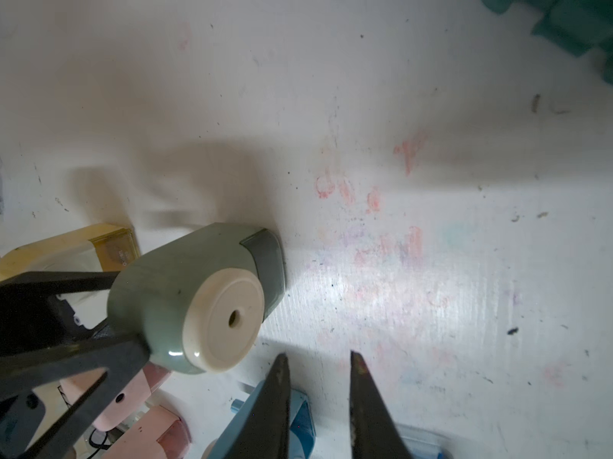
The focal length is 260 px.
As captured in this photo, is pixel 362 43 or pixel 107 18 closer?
pixel 362 43

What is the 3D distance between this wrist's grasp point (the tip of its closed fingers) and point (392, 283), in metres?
0.073

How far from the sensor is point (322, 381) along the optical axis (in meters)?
0.203

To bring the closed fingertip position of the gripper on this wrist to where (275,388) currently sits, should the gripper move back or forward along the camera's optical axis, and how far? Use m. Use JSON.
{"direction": "back", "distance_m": 0.018}

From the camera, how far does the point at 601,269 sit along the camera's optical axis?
10.4 cm

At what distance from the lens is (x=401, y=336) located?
15.8 centimetres

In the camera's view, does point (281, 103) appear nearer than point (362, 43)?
No

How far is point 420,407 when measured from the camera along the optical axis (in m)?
0.169

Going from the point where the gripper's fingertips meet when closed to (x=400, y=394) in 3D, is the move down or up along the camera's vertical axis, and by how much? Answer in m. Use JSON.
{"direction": "down", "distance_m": 0.055}

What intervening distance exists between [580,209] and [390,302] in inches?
3.73

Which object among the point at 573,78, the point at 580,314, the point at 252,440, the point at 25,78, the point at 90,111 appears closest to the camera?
the point at 252,440

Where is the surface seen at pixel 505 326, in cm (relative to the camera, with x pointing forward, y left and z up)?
(12.9, -10.3, -4.6)

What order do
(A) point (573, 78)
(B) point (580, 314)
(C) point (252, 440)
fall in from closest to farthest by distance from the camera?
1. (C) point (252, 440)
2. (A) point (573, 78)
3. (B) point (580, 314)

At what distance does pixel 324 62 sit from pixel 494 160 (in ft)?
0.295

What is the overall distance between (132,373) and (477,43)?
218mm

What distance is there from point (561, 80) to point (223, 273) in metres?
0.159

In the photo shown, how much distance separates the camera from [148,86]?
7.15 inches

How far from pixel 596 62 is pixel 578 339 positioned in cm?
11.1

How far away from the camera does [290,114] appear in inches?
5.61

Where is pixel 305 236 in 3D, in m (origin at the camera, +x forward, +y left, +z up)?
(0.165, 0.000, -0.004)

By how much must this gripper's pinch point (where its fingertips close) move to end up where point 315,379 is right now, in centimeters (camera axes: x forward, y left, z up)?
(11.0, -0.3, -6.1)

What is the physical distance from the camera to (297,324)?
0.637 feet

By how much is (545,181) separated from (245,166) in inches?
6.07

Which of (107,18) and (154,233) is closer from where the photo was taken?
(107,18)

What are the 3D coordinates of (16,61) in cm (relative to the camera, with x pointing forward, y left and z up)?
(24.2, 26.3, 14.2)

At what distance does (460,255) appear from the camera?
0.128 m

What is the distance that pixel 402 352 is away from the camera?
16.1cm
